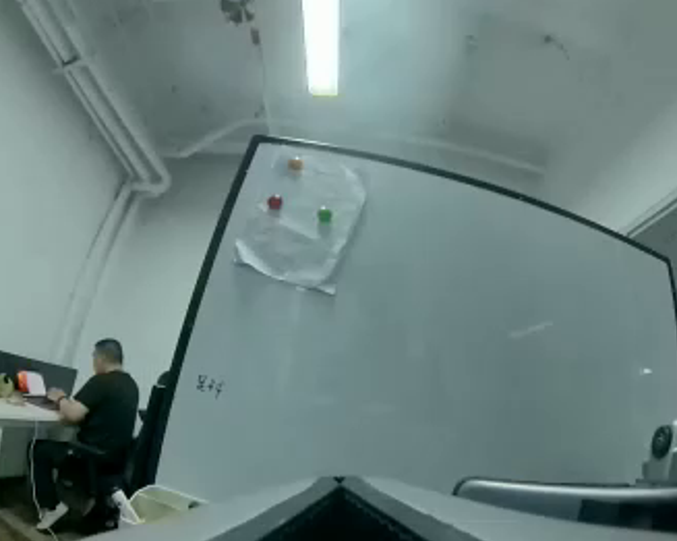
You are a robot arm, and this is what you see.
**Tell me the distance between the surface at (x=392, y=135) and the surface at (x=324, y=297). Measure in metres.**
2.56 meters

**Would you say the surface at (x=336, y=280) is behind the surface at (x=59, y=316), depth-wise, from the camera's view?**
no

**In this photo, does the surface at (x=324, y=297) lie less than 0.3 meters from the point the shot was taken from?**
no

